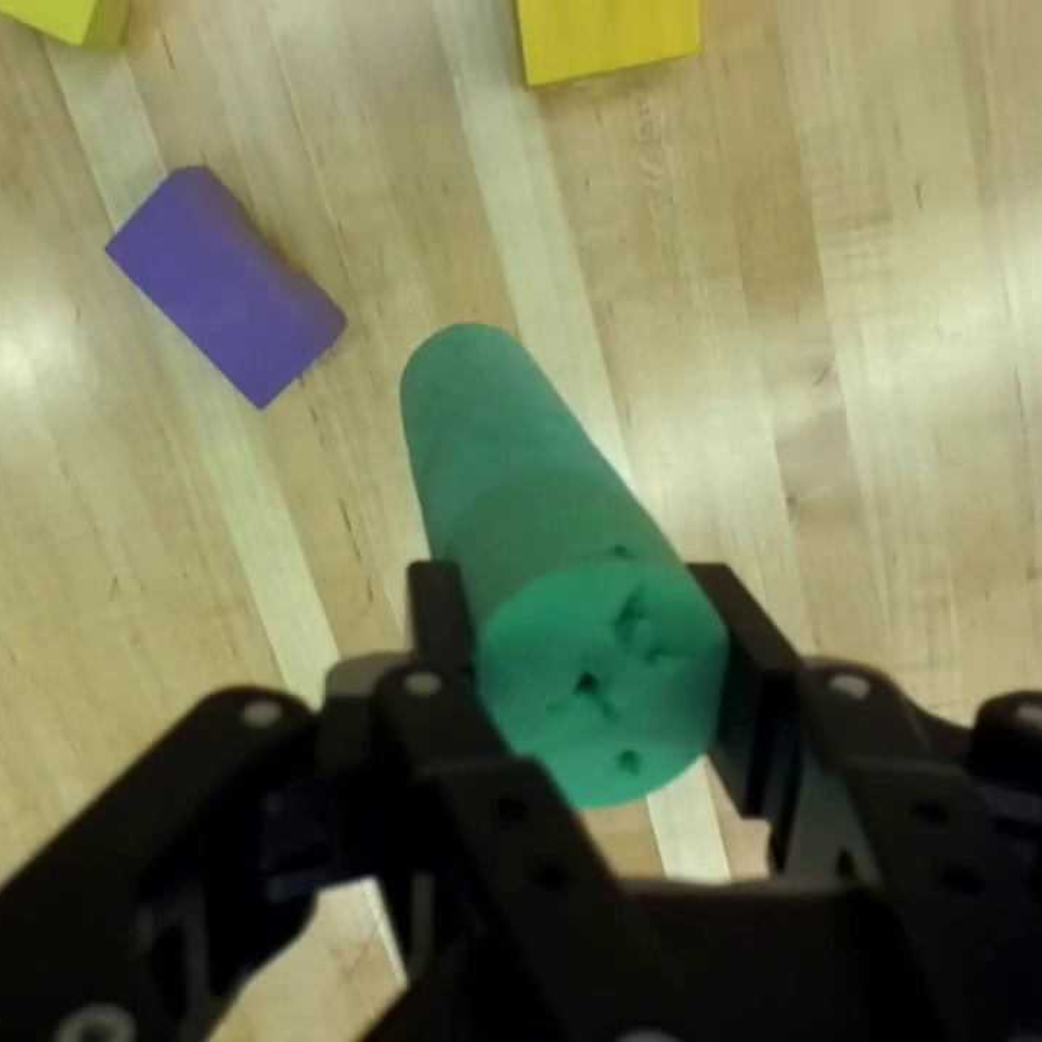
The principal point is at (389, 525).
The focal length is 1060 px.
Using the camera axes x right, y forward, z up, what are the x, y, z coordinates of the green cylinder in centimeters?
2.8, 14.1, -1.5
